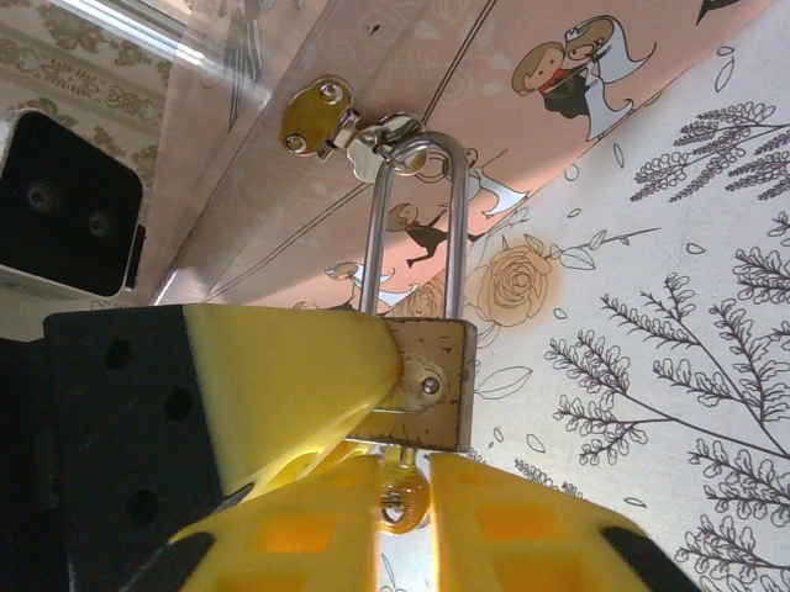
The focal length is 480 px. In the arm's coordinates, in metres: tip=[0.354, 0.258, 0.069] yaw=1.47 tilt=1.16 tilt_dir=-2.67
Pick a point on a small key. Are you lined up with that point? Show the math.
Small key: pixel (401, 500)
Going straight down, the gripper lands at: (404, 479)
Offset right in the image ≈ -0.004 m
Offset up in the image ≈ -0.004 m
Image right, in the arm's axes = (cos(yaw), sin(yaw)) = (cos(1.47), sin(1.47)) = (0.101, 0.995)
Image up, in the arm's axes = (-sin(yaw), cos(yaw)) = (-0.995, 0.101)
Move = offset right × image right + offset up × image up = -0.004 × (0.101, 0.995) + (-0.004) × (-0.995, 0.101) = (0.004, -0.004) m
New position = tip + move = (0.354, 0.258) + (0.004, -0.004) = (0.358, 0.254) m
Length of the move = √(0.004² + (-0.004)²) = 0.006 m
Lined up (within 0.02 m)? 0.006 < 0.02, so yes
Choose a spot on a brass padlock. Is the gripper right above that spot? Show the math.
Brass padlock: pixel (426, 382)
Going straight down, the gripper lands at: (404, 479)
Offset right in the image ≈ 0.006 m
Offset up in the image ≈ 0.018 m
Image right, in the arm's axes = (cos(yaw), sin(yaw)) = (cos(1.47), sin(1.47)) = (0.101, 0.995)
Image up, in the arm's axes = (-sin(yaw), cos(yaw)) = (-0.995, 0.101)
Move = offset right × image right + offset up × image up = 0.006 × (0.101, 0.995) + 0.018 × (-0.995, 0.101) = (-0.017, 0.008) m
New position = tip + move = (0.354, 0.258) + (-0.017, 0.008) = (0.337, 0.266) m
Length of the move = √((-0.017)² + 0.008²) = 0.019 m
Lined up (within 0.02 m)? 0.019 < 0.02, so yes
